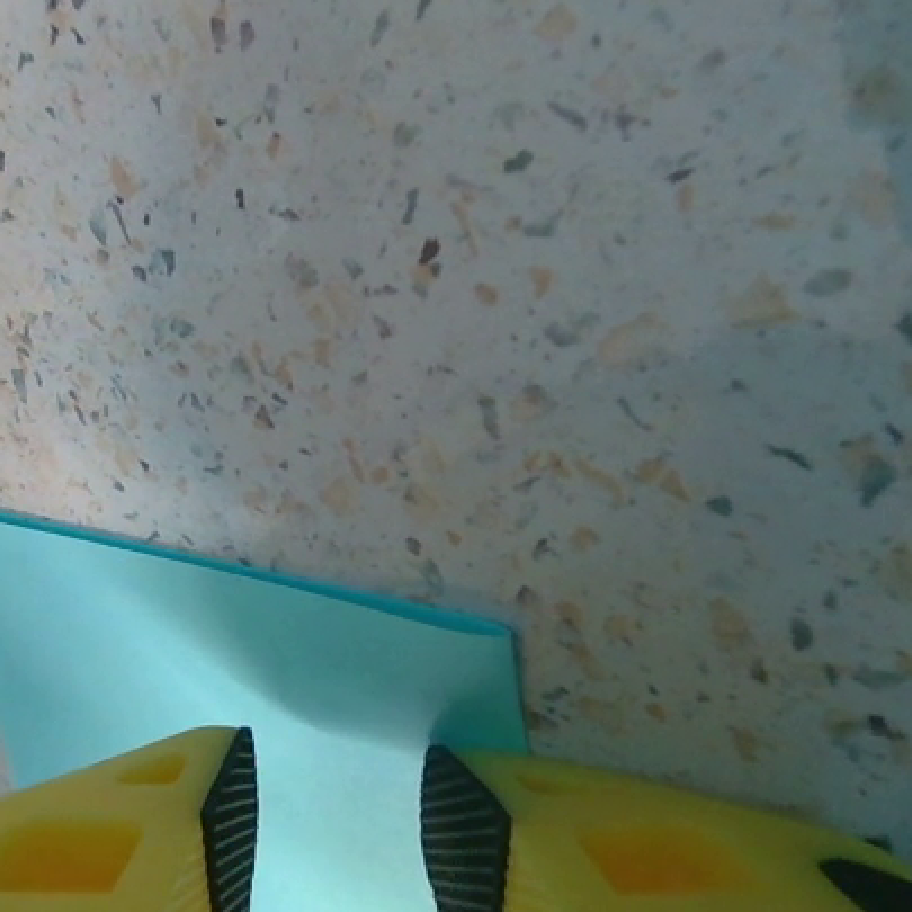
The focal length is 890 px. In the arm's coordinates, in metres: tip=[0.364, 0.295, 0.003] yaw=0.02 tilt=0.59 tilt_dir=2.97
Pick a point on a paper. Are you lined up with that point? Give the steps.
Paper: at (120, 645)
Where the gripper would land: (375, 750)
Offset right in the picture ≈ -0.041 m
Offset up in the picture ≈ -0.001 m
Picture right, in the arm's axes = (cos(yaw), sin(yaw)) = (cos(0.02), sin(0.02)) = (1.000, 0.020)
Picture up, in the arm's axes = (-sin(yaw), cos(yaw)) = (-0.020, 1.000)
Move = offset right × picture right + offset up × picture up = -0.041 × (1.000, 0.020) + (-0.001) × (-0.020, 1.000) = (-0.041, -0.002) m
Target = tip + move = (0.364, 0.295) + (-0.041, -0.002) = (0.323, 0.293) m
Length of the move = √((-0.041)² + (-0.002)²) = 0.041 m
Lined up (within 0.02 m)? 0.041 ≥ 0.02, so no
